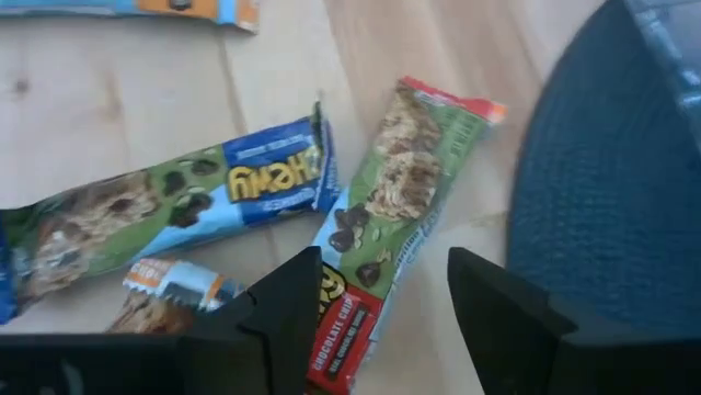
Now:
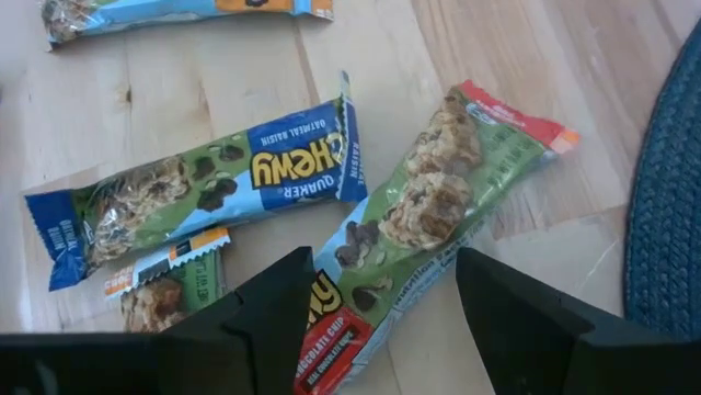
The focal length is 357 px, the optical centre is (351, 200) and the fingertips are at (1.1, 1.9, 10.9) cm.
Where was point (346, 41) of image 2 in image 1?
[267, 51]
